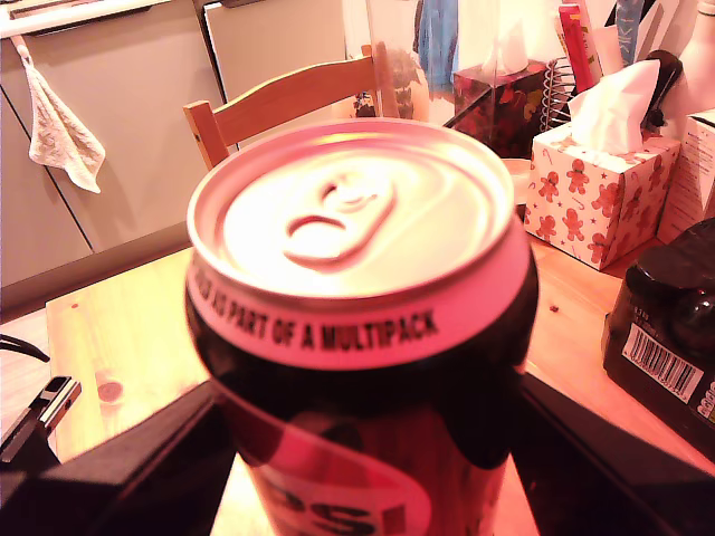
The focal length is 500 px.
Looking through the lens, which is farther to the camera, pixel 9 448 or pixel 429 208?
pixel 9 448

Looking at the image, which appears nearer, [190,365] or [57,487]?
[57,487]

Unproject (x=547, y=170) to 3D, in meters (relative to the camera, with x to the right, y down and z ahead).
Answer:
(0.204, -0.112, 0.566)

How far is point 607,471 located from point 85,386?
556mm

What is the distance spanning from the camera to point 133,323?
59.5cm

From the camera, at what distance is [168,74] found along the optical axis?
5.464ft

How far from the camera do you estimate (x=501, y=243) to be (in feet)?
0.26

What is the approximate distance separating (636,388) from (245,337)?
1.444 feet

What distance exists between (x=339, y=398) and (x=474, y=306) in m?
0.02

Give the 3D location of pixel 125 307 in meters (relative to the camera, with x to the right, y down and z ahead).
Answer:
(-0.292, 0.045, 0.619)

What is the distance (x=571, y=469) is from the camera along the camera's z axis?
3.69 inches

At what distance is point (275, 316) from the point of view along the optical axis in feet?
0.23

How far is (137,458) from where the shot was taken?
0.08 metres

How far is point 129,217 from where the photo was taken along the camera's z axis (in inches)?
72.74

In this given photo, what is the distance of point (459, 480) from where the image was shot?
95mm

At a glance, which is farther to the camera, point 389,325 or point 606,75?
point 606,75

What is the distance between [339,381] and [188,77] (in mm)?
1852
